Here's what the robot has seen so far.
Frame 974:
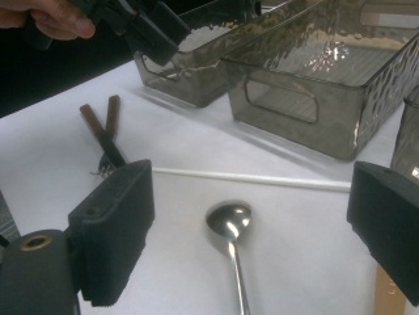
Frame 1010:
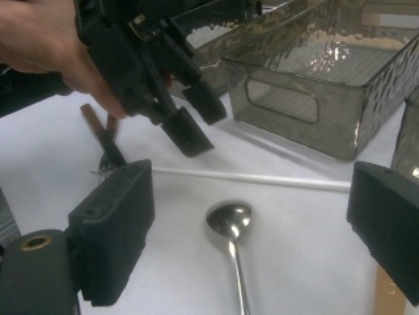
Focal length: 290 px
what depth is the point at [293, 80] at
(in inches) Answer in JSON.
{"value_in": 9.5}

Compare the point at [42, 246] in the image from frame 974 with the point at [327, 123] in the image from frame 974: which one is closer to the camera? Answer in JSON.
{"value": "point at [42, 246] in the image from frame 974"}

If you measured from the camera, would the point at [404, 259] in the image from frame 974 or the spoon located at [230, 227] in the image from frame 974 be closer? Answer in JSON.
{"value": "point at [404, 259] in the image from frame 974"}

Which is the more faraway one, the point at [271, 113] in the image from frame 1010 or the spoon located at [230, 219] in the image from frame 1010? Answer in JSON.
{"value": "point at [271, 113] in the image from frame 1010"}

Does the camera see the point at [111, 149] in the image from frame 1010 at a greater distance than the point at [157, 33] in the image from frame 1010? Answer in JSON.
{"value": true}

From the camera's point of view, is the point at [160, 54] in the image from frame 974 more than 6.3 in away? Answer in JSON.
{"value": true}

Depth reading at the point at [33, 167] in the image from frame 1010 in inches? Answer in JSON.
{"value_in": 13.9}

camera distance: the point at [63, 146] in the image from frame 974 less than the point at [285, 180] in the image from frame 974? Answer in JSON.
{"value": false}

